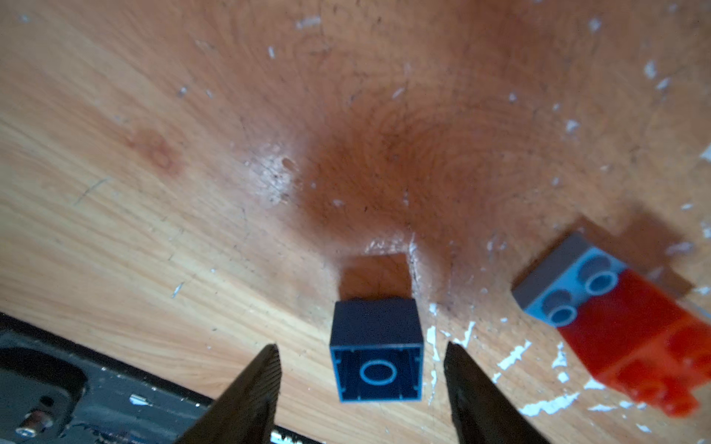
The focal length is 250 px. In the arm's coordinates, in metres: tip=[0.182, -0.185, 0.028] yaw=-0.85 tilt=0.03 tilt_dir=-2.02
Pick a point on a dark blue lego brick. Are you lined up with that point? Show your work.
Dark blue lego brick: at (375, 334)
Where the gripper would land: (359, 355)
Offset right in the image ≈ 0.005 m
Offset up in the image ≈ 0.015 m
Image right, in the arm's axes = (cos(yaw), sin(yaw)) = (cos(-0.85), sin(-0.85)) = (0.660, -0.751)
Image up, in the arm's axes = (-sin(yaw), cos(yaw)) = (0.751, 0.660)
Move = offset right · image right + offset up · image up = 0.005 · (0.660, -0.751) + 0.015 · (0.751, 0.660) = (0.015, 0.006) m
Goal = tip + move = (0.182, -0.185) + (0.015, 0.006) = (0.197, -0.179) m
Length of the move = √(0.015² + 0.006²) = 0.016 m
Lined up (within 0.02 m)? 0.016 < 0.02, so yes
